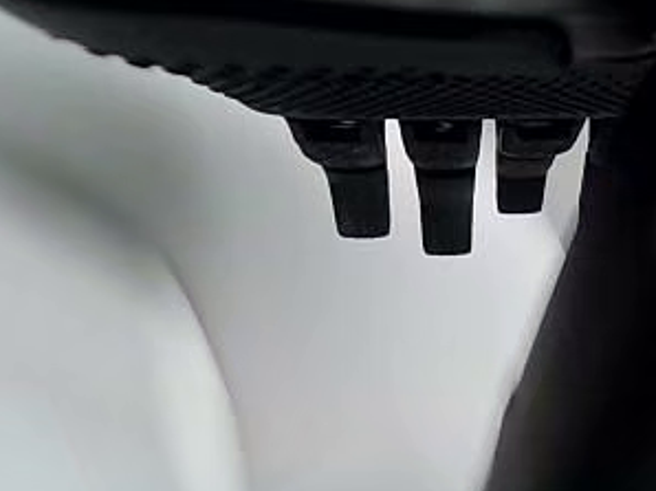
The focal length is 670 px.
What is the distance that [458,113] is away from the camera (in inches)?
3.32

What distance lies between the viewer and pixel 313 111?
0.092 m

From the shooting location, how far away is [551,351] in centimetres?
7.7

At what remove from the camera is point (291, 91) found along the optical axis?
0.085m
